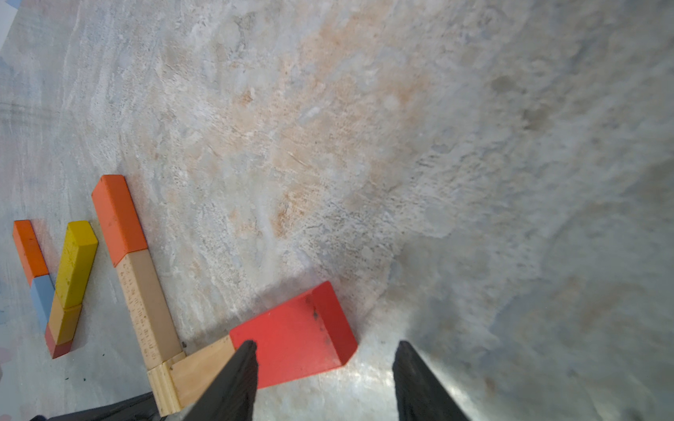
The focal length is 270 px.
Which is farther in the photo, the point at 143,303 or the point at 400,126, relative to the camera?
the point at 143,303

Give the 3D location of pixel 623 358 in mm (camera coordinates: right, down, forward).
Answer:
(78, 38, 77)

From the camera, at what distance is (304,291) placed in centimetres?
12.9

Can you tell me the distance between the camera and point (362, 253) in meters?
0.11

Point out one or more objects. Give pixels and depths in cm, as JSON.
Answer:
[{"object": "tan block", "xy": [201, 367], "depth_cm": 15.4}, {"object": "counter", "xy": [417, 132], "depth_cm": 9.6}, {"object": "red block", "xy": [294, 337], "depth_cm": 11.5}]

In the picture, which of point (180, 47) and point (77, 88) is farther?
point (77, 88)

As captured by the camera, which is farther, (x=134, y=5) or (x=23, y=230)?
(x=23, y=230)

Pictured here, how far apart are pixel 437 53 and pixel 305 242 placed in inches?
3.45

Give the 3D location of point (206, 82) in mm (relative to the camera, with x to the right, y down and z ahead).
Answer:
(-75, -68, 148)

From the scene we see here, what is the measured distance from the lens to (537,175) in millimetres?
81

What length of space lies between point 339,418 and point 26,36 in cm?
49.1

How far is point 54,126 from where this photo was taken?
27.2cm

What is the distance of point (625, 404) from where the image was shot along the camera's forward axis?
0.08m

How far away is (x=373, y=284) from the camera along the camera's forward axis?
0.11m

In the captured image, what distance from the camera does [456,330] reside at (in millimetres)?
97

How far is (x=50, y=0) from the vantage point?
0.815 feet

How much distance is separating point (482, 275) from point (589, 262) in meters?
0.03

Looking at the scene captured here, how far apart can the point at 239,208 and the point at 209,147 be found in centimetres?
3.9
